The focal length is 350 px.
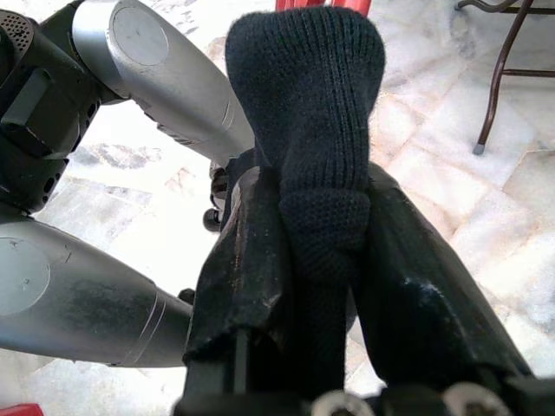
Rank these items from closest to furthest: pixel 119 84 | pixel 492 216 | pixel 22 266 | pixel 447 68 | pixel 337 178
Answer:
pixel 337 178 < pixel 22 266 < pixel 119 84 < pixel 492 216 < pixel 447 68

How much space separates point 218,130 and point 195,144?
36mm

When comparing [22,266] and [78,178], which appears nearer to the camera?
[22,266]

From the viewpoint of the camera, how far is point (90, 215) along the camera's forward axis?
0.923 m

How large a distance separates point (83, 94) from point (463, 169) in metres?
0.989

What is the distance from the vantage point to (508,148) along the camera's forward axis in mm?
1017

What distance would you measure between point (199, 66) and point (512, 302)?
87.5cm

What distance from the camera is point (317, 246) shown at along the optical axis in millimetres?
61

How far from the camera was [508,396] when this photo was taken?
64 mm

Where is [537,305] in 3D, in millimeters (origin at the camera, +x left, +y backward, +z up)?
(-604, -812, -236)

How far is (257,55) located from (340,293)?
0.048 metres

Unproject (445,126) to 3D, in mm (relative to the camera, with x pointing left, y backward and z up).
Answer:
(-517, -1079, 241)

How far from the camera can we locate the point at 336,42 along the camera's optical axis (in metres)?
0.065

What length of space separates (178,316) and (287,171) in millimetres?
307

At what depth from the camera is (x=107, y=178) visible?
38.01 inches

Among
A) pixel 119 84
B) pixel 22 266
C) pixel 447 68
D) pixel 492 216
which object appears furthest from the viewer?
pixel 447 68

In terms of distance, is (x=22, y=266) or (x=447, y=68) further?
(x=447, y=68)

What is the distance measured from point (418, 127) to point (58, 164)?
3.411 ft

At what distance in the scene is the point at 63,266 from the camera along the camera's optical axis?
245 millimetres

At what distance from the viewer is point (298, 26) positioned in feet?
0.213

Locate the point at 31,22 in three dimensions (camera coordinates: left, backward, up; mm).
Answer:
(171, -240, 126)

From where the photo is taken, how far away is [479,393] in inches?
2.54

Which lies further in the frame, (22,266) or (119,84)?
(119,84)
